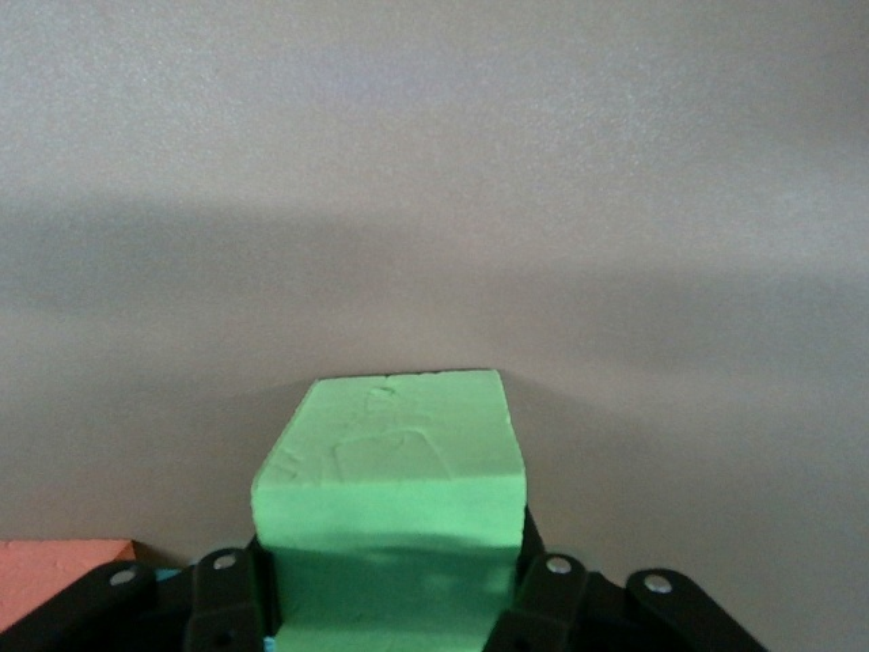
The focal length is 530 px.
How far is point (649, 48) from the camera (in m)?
0.143
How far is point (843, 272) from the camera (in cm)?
15.9
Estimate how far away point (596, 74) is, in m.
0.145
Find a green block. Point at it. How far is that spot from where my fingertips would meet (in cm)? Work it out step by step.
Where the fingertips would meet: pixel (405, 530), depth ≈ 16.4 cm
Green block: pixel (387, 492), depth ≈ 11.2 cm
Ahead = object depth - fingertip depth = 11.2 - 16.4 = -5.2 cm
Right of the fingertips ≈ -0.1 cm
Down from the fingertips ≈ -2.8 cm
Straight-line distance = sqrt(ahead^2 + right^2 + down^2) = sqrt((-5.2)^2 + (-0.1)^2 + (-2.8)^2) = 5.9 cm
